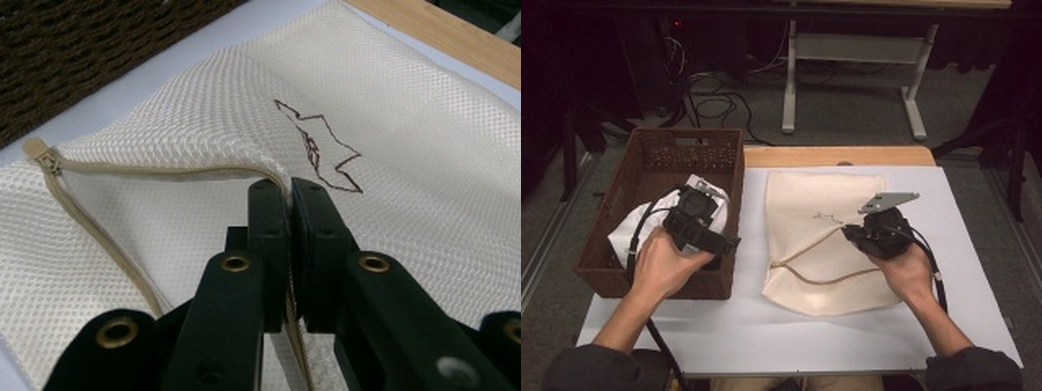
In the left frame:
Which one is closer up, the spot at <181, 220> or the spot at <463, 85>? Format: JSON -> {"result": "spot at <181, 220>"}
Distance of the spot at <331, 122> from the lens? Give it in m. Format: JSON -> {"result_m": 0.283}
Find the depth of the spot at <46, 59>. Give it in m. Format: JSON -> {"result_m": 0.248}
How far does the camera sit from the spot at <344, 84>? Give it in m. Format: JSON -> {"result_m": 0.306}
